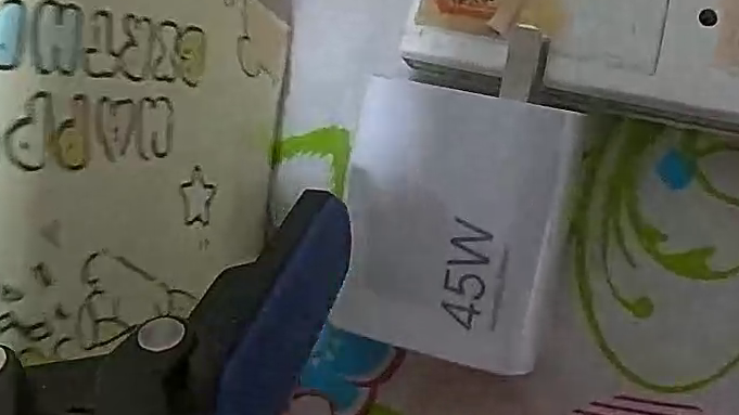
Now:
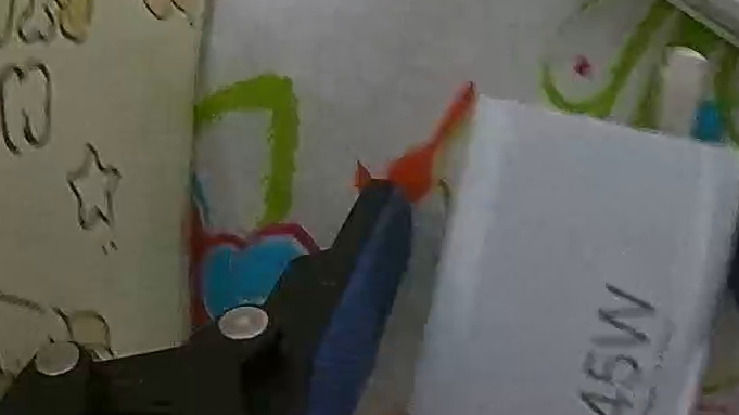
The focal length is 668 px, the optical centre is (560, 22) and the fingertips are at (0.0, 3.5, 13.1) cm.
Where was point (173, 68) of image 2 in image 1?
[258, 114]
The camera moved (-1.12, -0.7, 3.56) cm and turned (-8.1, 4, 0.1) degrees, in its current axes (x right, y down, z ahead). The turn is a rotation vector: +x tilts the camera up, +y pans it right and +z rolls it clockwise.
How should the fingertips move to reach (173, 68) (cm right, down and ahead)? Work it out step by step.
Match in image 1: (258, 114)
Lens distortion: too large to triangulate
Depth by eye: about 11.6 cm
Right of the camera: about -7.7 cm
Down from the camera: about 0.9 cm
From the fingertips = (right, down, depth) - fingertips = (-7.7, 0.9, 11.6) - (0.0, 3.5, 13.1) = (-7.7, -2.6, -1.5) cm
Between the fingers? no
